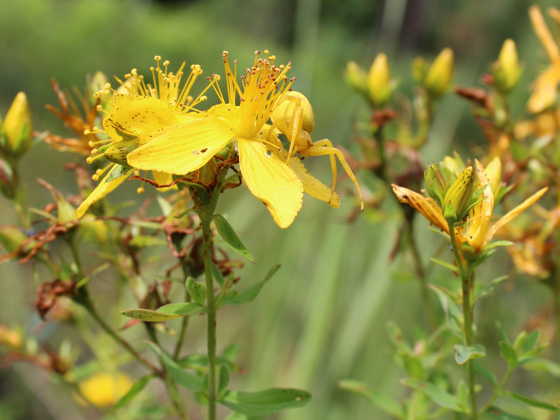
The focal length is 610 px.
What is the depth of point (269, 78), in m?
0.082
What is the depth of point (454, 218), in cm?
7.0
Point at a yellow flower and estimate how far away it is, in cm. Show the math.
Pixel: (240, 134)
Opposite edges: (154, 132), (325, 148)
Size in the image = sqrt((325 - 154)^2 + (148 - 132)^2) = 172 px
Actual size: about 2.1 cm
Distance = focal length * actual size / size in the image = 610 * 2.1 / 172 = 7.4 cm
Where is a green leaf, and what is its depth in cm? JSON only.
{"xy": [436, 395], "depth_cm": 8.0}
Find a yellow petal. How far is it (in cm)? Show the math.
Pixel: (181, 146)
Opposite edges: (129, 164), (230, 130)
Size in the image = sqrt((230 - 129)^2 + (164 - 130)^2) = 107 px
Actual size: about 1.2 cm
Distance = focal length * actual size / size in the image = 610 * 1.2 / 107 = 6.8 cm
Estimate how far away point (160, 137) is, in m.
0.070
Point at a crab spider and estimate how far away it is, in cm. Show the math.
Pixel: (303, 138)
Opposite edges: (280, 103), (363, 209)
Size in the image = sqrt((363 - 280)^2 + (209 - 103)^2) = 135 px
Actual size: about 1.7 cm
Distance = focal length * actual size / size in the image = 610 * 1.7 / 135 = 7.7 cm
